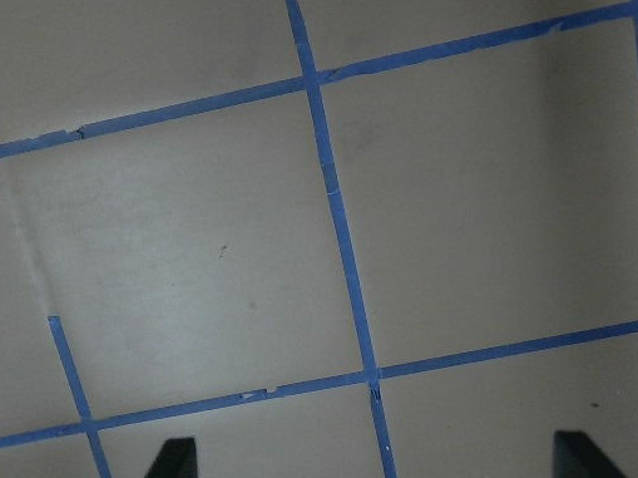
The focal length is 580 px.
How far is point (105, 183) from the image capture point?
1.476ft

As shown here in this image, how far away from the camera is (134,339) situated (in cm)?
48.0

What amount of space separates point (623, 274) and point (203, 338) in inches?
13.30

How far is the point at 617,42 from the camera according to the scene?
0.407 metres

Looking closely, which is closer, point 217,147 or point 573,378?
point 217,147

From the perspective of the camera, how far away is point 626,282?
449 millimetres

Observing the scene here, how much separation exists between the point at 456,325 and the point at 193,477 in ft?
1.152

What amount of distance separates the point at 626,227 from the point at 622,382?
0.130 m

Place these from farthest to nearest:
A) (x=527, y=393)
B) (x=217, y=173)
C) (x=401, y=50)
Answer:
(x=527, y=393) → (x=217, y=173) → (x=401, y=50)

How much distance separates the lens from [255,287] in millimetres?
465

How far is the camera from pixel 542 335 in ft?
1.518

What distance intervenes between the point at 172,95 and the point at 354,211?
0.528 ft

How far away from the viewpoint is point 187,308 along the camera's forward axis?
0.471 meters

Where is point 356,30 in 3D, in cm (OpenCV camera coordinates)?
(2.7, -15.0, 41.5)

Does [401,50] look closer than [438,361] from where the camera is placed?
Yes

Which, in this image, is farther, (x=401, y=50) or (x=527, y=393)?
(x=527, y=393)

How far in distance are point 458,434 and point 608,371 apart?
5.23 inches

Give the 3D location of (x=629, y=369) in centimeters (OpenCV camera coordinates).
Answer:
(25.3, 10.6, 46.6)

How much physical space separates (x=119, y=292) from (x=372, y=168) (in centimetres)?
22.6

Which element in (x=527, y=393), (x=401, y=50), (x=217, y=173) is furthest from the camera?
(x=527, y=393)

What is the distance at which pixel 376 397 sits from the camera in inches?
18.97

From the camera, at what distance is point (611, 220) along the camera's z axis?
1.435 ft

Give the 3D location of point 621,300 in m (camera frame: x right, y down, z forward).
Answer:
(0.238, 0.049, 0.452)
